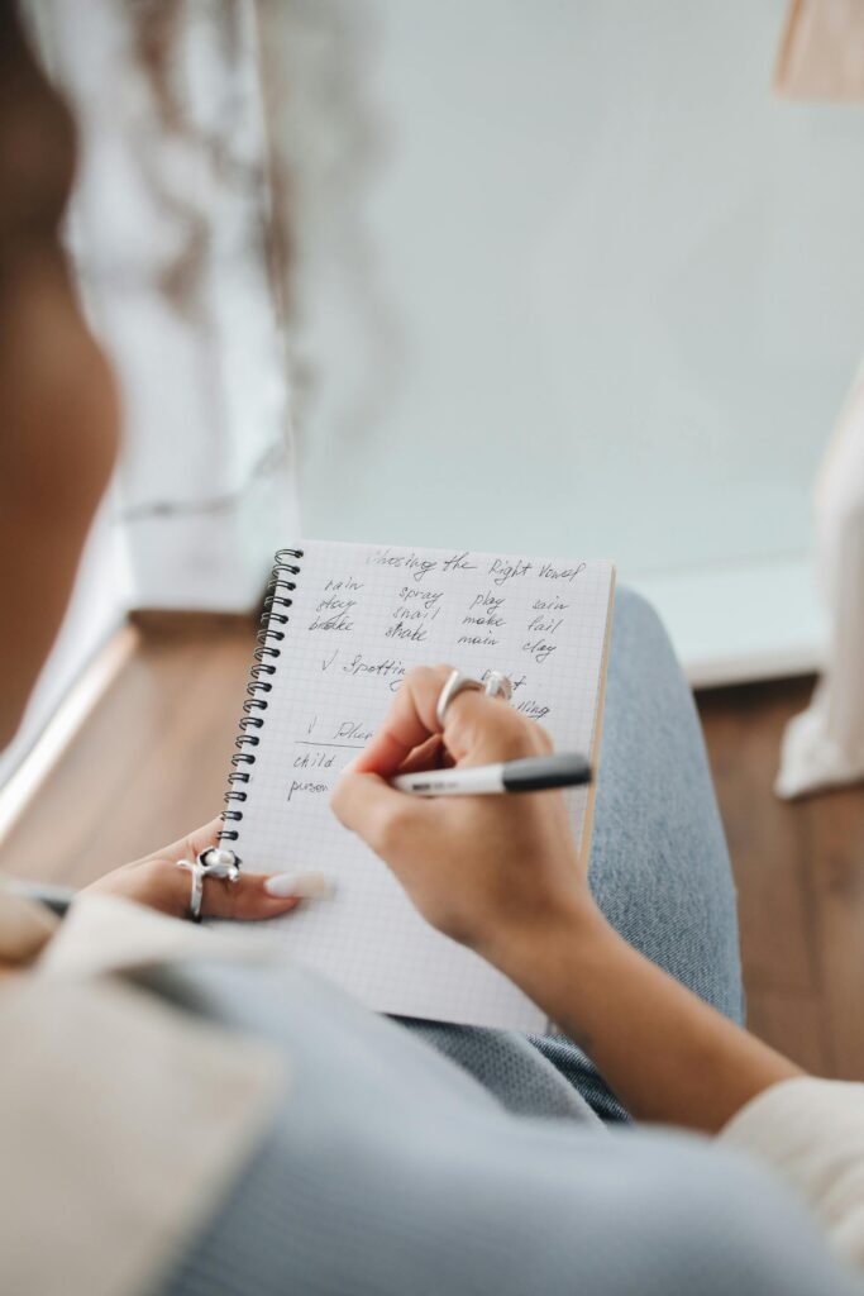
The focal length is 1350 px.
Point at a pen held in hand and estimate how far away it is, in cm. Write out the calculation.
Pixel: (499, 777)
Edge pixels: (392, 786), (590, 767)
Apparent span = √((590 - 392)² + (786 - 767)²) = 199 px
Real span ≈ 7.6 cm
Depth = focal length × real span / apparent span = 1350 × 7.6 / 199 = 51.6 cm
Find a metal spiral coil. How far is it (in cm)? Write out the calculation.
Pixel: (261, 682)
Edge pixels: (237, 861), (289, 549)
Apparent span = √((289 - 237)² + (861 - 549)²) = 316 px
Real span ≈ 15.1 cm
Depth = focal length × real span / apparent span = 1350 × 15.1 / 316 = 64.5 cm
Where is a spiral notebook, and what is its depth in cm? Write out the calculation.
Pixel: (345, 700)
Edge pixels: (342, 984), (447, 552)
Apparent span = √((447 - 342)² + (984 - 552)²) = 445 px
Real span ≈ 20.9 cm
Depth = focal length × real span / apparent span = 1350 × 20.9 / 445 = 63.4 cm
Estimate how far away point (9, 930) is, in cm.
41.0
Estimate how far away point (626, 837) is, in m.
0.711
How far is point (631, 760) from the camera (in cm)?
75.2
